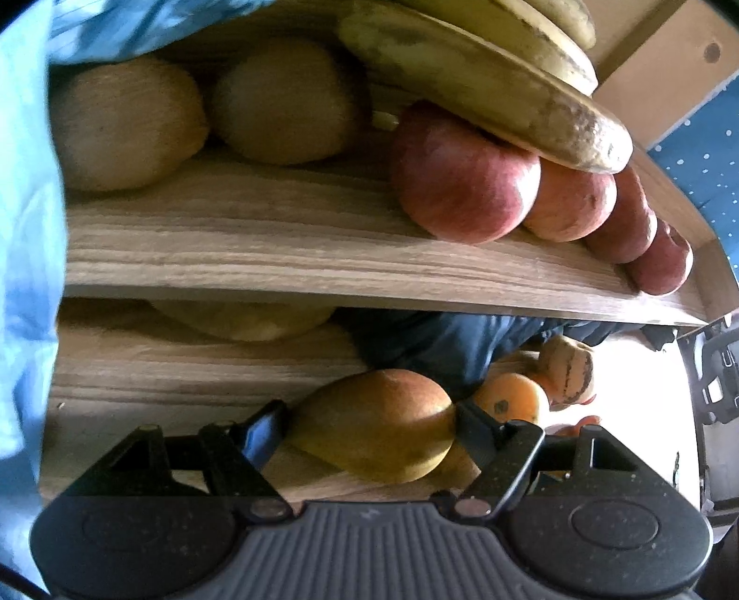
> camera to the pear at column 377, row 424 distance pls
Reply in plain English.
From the viewpoint of this photo, the pear at column 377, row 424 is 11.8 cm away.
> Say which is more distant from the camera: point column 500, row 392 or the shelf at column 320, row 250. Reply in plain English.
Of the two, point column 500, row 392 and the shelf at column 320, row 250, the farther is point column 500, row 392.
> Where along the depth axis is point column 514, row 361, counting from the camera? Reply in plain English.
The estimated depth of point column 514, row 361 from the camera is 22.5 cm.
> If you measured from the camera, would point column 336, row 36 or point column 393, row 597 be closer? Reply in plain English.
Of point column 336, row 36 and point column 393, row 597, the camera is closer to point column 393, row 597.
